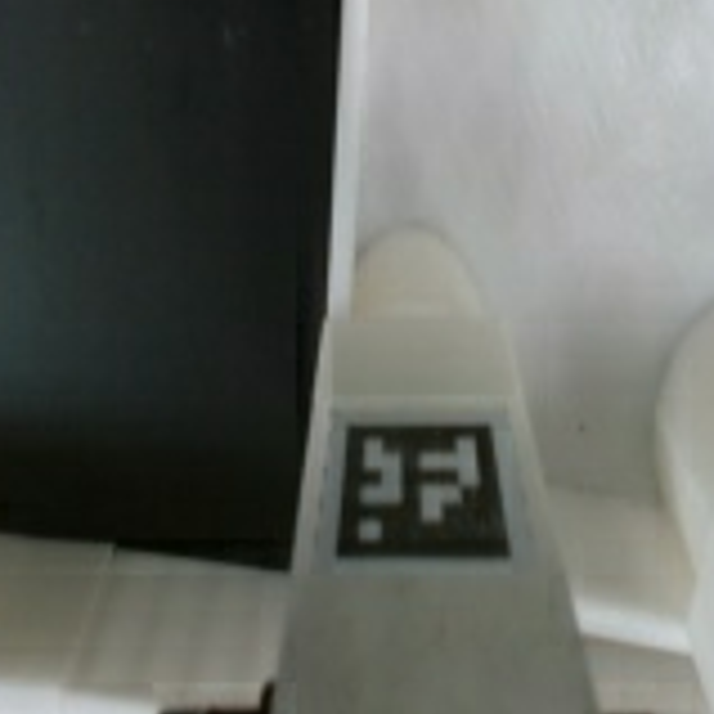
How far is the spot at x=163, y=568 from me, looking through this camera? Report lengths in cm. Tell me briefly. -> About 16.4 centimeters from the camera.
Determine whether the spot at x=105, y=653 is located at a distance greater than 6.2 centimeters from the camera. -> yep
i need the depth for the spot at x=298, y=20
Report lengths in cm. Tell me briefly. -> 14.0 centimeters from the camera.
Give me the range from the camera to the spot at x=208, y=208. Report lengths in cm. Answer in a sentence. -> It's 14.8 centimeters away.
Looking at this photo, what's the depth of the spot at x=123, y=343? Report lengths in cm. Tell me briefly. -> 15.5 centimeters from the camera.
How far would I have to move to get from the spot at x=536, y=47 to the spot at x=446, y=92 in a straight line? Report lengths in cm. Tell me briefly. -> Straight line: 1.8 centimeters.
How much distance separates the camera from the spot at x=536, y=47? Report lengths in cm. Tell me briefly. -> About 13.8 centimeters.
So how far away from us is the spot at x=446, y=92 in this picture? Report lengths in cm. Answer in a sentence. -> The spot at x=446, y=92 sits about 14.0 centimeters away.
